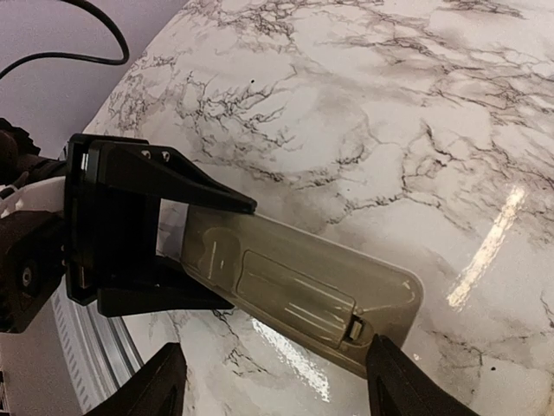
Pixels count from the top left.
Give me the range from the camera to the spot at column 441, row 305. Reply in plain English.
The spot at column 441, row 305 is at a depth of 11.8 centimeters.
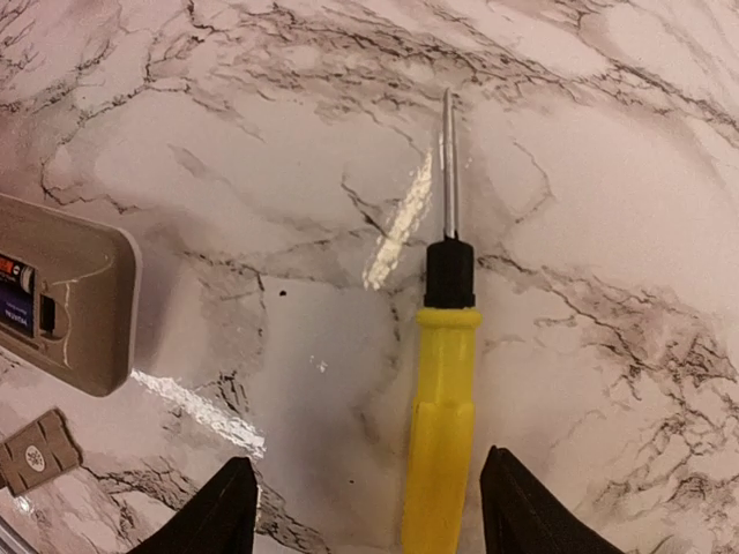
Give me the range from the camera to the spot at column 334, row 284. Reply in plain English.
The spot at column 334, row 284 is at a depth of 11.9 centimeters.
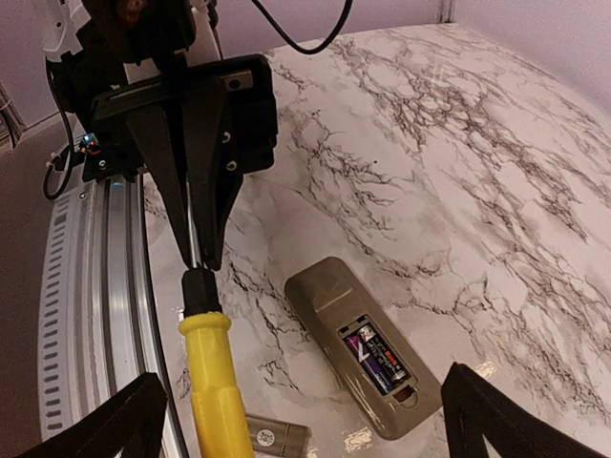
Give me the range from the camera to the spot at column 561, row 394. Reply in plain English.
The spot at column 561, row 394 is at a depth of 16.3 centimeters.
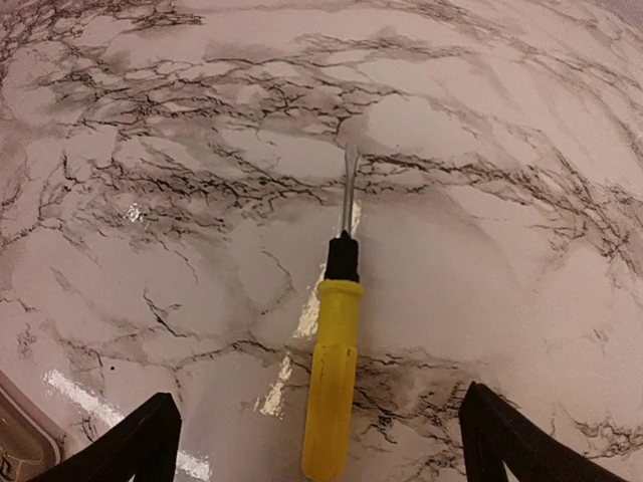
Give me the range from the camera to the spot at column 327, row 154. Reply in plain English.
The spot at column 327, row 154 is at a depth of 17.2 centimeters.
